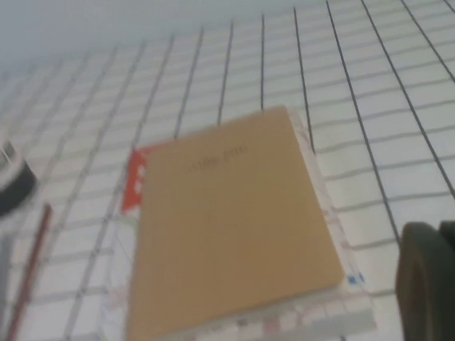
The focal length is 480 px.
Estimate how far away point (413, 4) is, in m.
0.63
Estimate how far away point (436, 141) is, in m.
0.40
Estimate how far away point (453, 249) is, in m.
0.10
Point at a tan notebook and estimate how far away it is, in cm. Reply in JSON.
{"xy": [235, 241], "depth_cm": 32.8}
